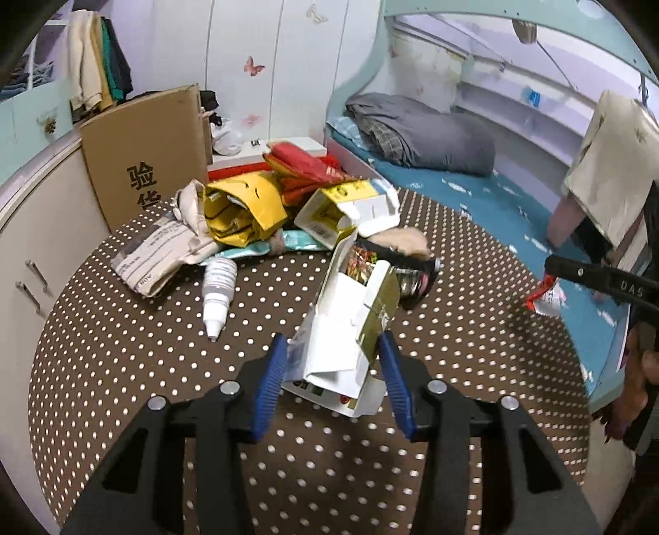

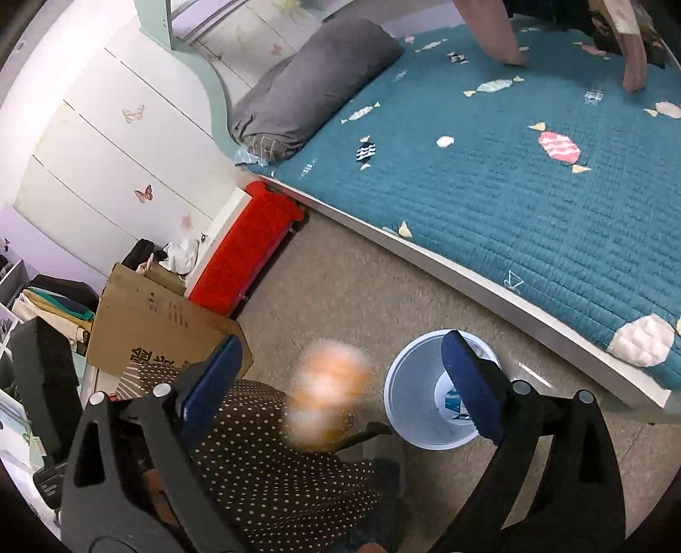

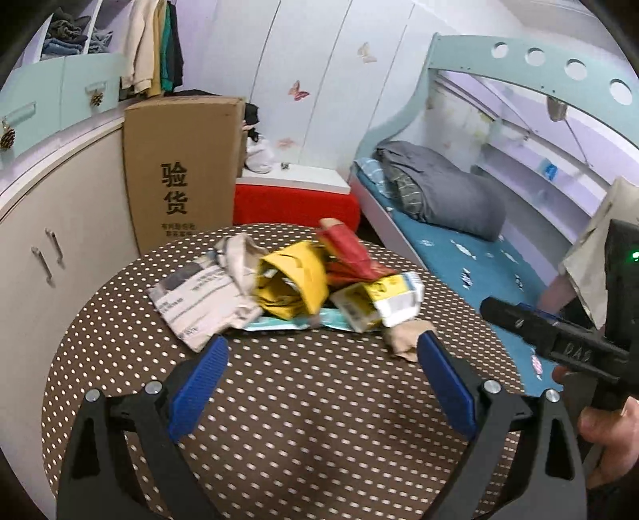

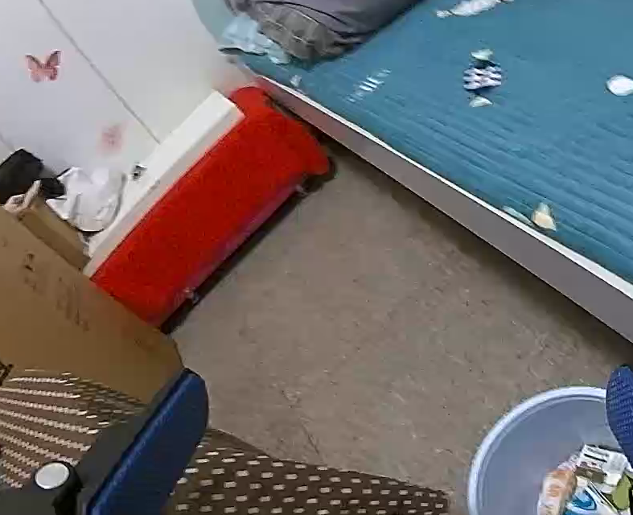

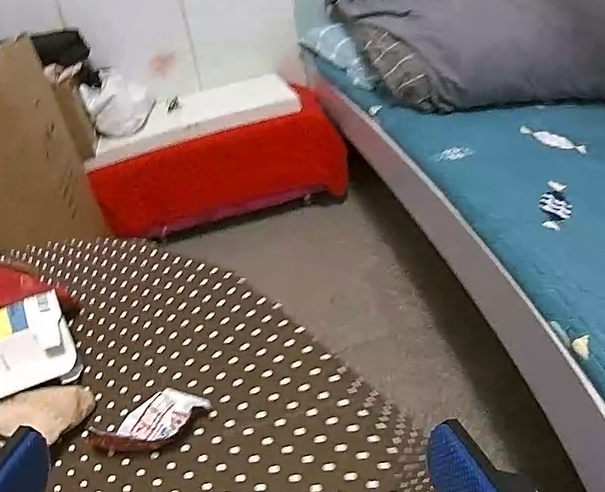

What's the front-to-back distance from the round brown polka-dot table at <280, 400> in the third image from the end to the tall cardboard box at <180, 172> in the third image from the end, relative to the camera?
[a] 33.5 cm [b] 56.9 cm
[b]
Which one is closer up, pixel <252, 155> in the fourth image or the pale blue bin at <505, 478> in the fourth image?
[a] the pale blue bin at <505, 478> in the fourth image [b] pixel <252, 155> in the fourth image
[a]
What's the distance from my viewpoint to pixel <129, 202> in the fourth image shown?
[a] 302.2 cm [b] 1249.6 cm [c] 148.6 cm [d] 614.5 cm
[c]
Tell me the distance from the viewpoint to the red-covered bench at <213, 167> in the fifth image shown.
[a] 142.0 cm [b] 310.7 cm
[a]
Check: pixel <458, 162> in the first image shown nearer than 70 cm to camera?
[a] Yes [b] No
[b]
